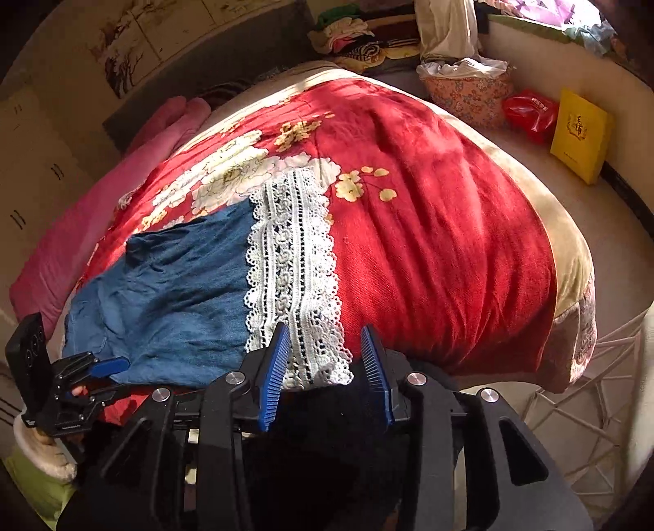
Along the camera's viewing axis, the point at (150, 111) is 1.492 metres out.
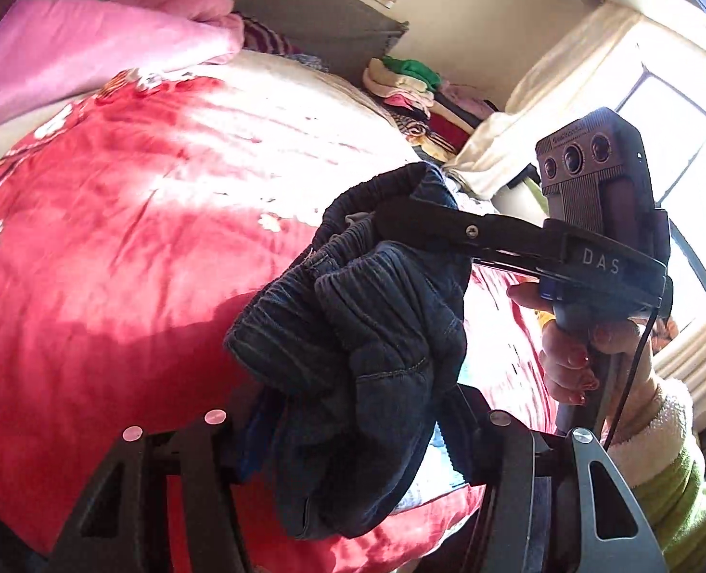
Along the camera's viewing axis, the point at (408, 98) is 1.488 metres out.
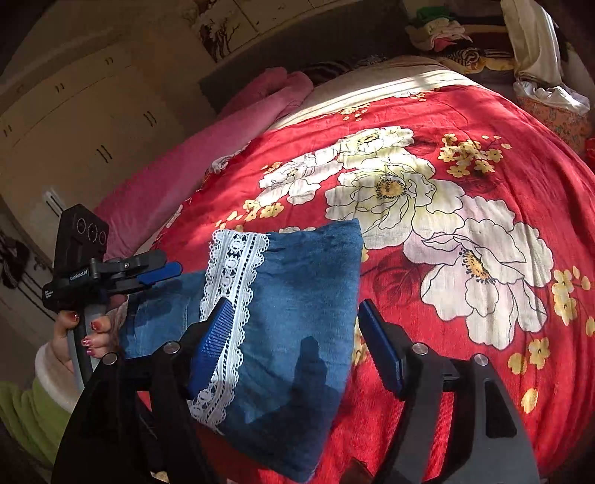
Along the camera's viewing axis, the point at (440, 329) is 0.134 metres out.
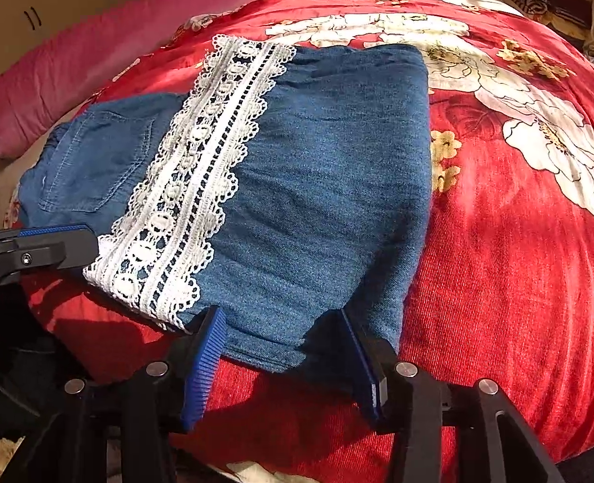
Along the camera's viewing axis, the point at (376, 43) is 0.258 metres out.
